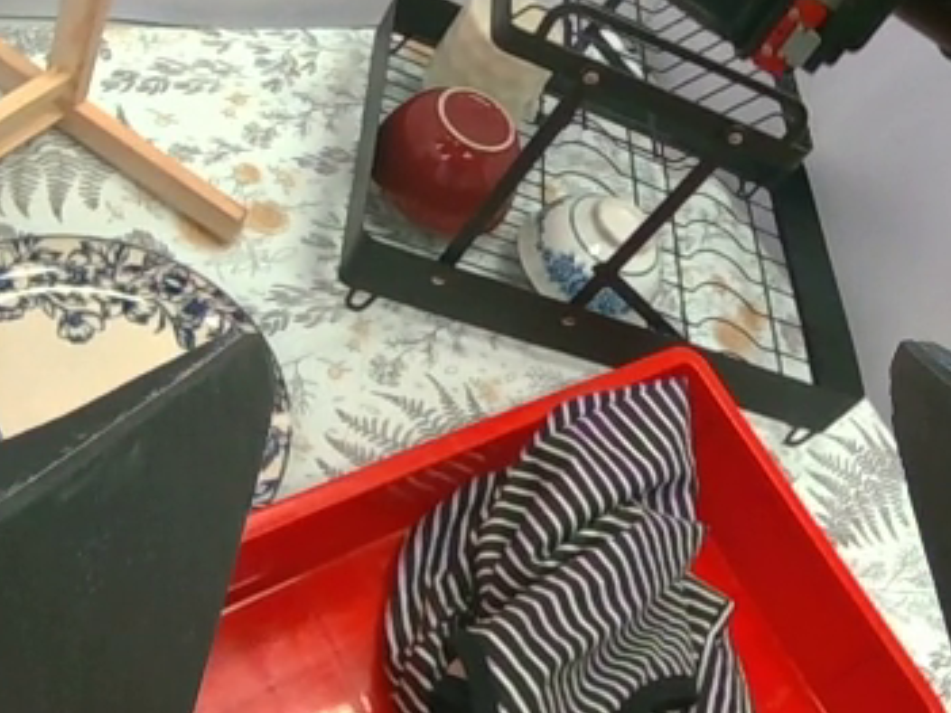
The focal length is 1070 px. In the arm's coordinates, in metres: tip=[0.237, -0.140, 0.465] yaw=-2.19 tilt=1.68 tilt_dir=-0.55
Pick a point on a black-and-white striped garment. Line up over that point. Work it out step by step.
Black-and-white striped garment: at (575, 711)
Where the gripper would land: below the picture
Offset right in the picture ≈ 0.195 m
Offset up in the picture ≈ 0.117 m
Picture right, in the arm's axes = (cos(yaw), sin(yaw)) = (cos(-2.19), sin(-2.19)) = (-0.580, -0.814)
Picture up, in the arm's axes = (-sin(yaw), cos(yaw)) = (0.814, -0.580)
Move = offset right · picture right + offset up · picture up = 0.195 · (-0.580, -0.814) + 0.117 · (0.814, -0.580) = (-0.018, -0.227) m
Target = tip + move = (0.237, -0.140) + (-0.018, -0.227) = (0.219, -0.367) m
Length of the move = √((-0.018)² + (-0.227)²) = 0.228 m
Lined up already (within 0.02 m)? 0.228 ≥ 0.02, so no
